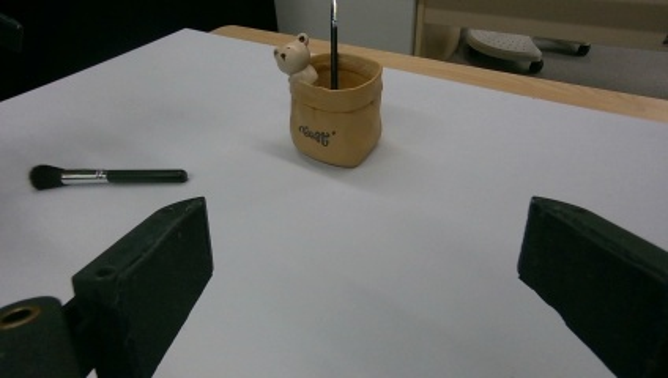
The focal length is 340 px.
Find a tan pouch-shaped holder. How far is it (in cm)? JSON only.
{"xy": [334, 115], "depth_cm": 27.0}
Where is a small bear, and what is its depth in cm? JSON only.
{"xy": [290, 54], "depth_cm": 26.0}
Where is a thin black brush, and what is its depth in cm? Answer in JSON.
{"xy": [49, 177], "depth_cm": 31.3}
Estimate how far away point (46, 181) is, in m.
0.312
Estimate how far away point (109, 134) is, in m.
0.381
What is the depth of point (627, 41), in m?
1.105
